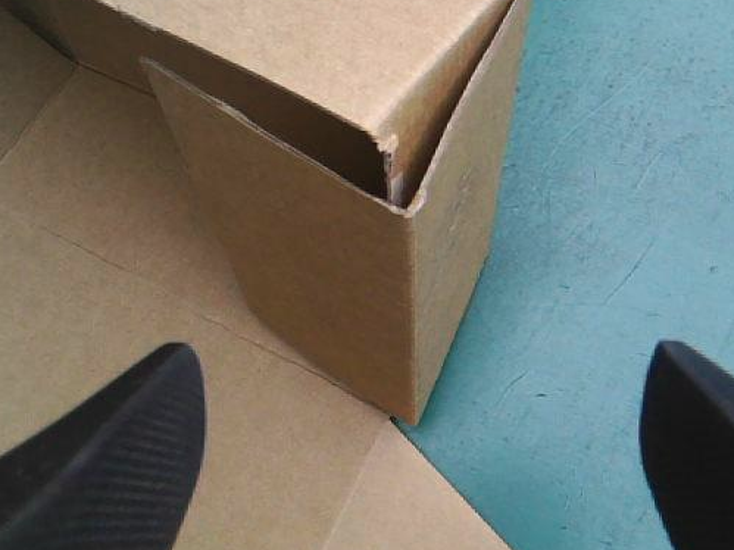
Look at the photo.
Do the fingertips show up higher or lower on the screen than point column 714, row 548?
higher
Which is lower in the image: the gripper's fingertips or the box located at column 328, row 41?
the gripper's fingertips
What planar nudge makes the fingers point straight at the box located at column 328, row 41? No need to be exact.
left: 0.02 m, then up: 0.05 m
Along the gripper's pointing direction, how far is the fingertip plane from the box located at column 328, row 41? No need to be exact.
0.09 m
